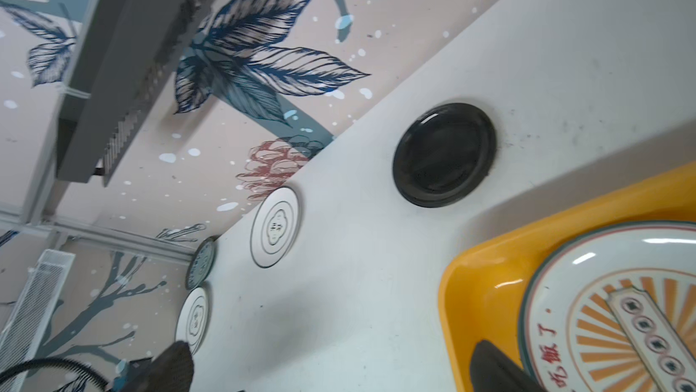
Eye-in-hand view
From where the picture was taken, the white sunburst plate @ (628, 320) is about 221mm away.
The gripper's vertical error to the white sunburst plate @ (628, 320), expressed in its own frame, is 95mm down.
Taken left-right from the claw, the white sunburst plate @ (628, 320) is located 234mm to the right.
